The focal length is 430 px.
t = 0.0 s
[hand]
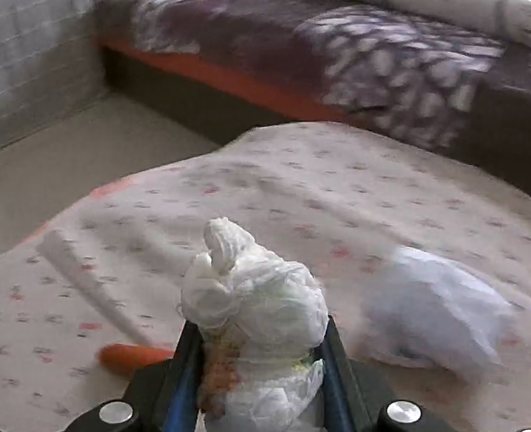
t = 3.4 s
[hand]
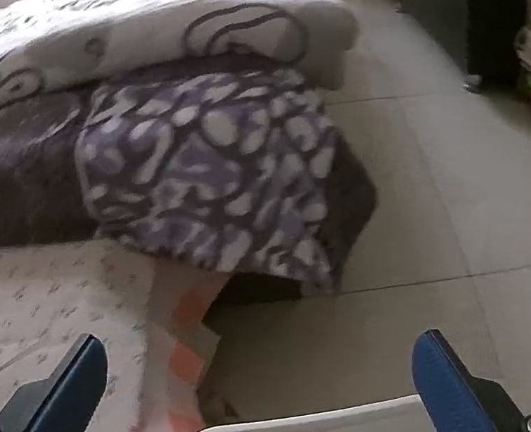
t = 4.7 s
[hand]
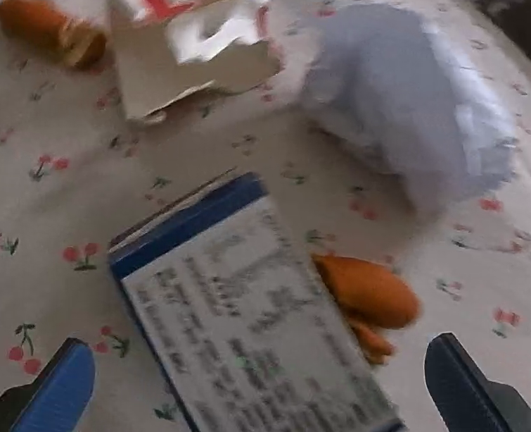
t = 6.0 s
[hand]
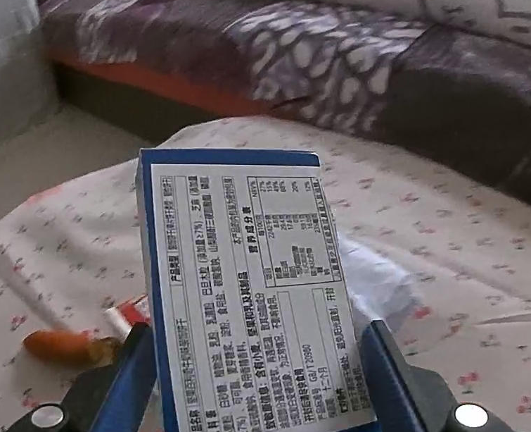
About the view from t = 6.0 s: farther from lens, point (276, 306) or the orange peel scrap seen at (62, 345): The orange peel scrap seen at (62, 345).
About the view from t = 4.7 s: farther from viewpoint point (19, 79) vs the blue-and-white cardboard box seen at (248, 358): Point (19, 79).
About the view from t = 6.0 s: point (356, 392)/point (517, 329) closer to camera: Point (356, 392).
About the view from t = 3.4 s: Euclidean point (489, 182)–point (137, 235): 67.5 centimeters.
